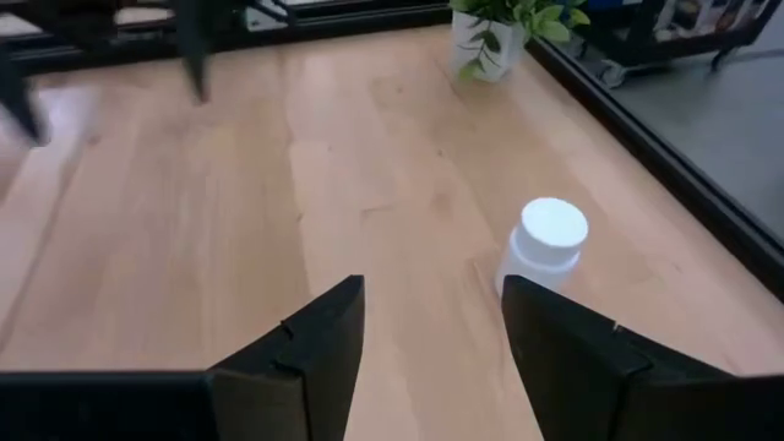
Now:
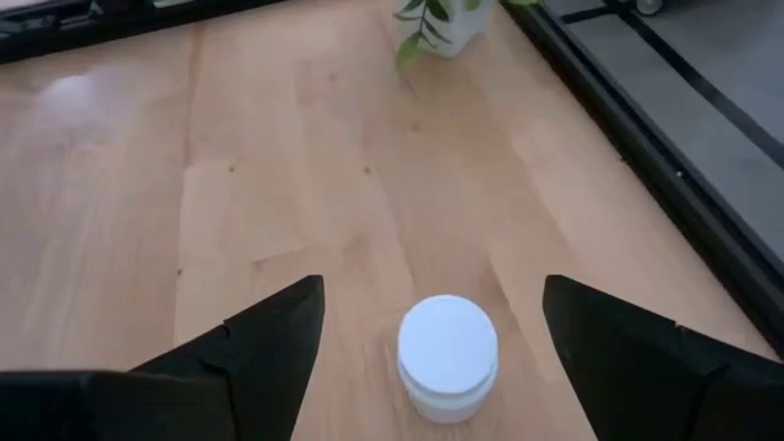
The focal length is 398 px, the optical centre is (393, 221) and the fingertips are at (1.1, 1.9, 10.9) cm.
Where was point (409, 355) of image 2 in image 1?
[531, 225]
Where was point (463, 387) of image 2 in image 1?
[568, 241]
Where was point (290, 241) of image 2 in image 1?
[388, 197]
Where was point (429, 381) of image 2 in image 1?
[545, 237]
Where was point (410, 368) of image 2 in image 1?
[532, 230]
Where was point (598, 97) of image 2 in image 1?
[611, 111]
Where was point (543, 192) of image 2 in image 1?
[577, 173]
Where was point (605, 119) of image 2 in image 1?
[618, 127]
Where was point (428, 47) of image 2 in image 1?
[479, 71]
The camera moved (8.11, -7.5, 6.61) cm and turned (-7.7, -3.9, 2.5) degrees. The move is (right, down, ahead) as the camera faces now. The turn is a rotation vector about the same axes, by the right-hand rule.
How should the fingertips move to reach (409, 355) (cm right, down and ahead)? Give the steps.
Same point in image 1: (531, 225)
Lens distortion: small
With the camera's turn undone = (531, 225) rotated by (7.7, 3.9, -2.5) degrees = (562, 164)
Shift in y = 164 - 355 = -191 px
Pixels from centre = 164 - 221 = -57 px
Depth = (focal length · move down - pixels from centre · move ahead) / shift = (398 · (-7.5) - (-57) · 6.61) / (-191) = (-2985 - (-376.77)) / (-191) = -2608.23 / (-191) = 13.7 cm
Right of the camera = (x - centre x) · depth / focal length = (409 - 393) · 13.7 / 398 = 0.6 cm
Down from the camera = (y - centre y) · depth / focal length = (355 - 221) · 13.7 / 398 = 4.6 cm
Offset = (right, down, depth) - fingertips = (0.6, 4.6, 13.7) - (1.1, 1.9, 10.9) = (-0.5, 2.7, 2.8) cm
If I closed now, would that point be between the fingertips? no
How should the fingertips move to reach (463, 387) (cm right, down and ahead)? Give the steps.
Same point in image 1: (568, 241)
Lens distortion: small
With the camera's turn undone = (568, 241) rotated by (7.7, 3.9, -2.5) degrees = (602, 179)
Shift in y = 179 - 387 = -208 px
Pixels from centre = 179 - 221 = -42 px
Depth = (focal length · move down - pixels from centre · move ahead) / shift = (398 · (-7.5) - (-42) · 6.61) / (-208) = (-2985 - (-277.62)) / (-208) = -2707.38 / (-208) = 13.0 cm
Right of the camera = (x - centre x) · depth / focal length = (463 - 393) · 13.0 / 398 = 2.3 cm
Down from the camera = (y - centre y) · depth / focal length = (387 - 221) · 13.0 / 398 = 5.4 cm
Offset = (right, down, depth) - fingertips = (2.3, 5.4, 13.0) - (1.1, 1.9, 10.9) = (1.2, 3.5, 2.1) cm
If I closed now, would that point be between the fingertips? no
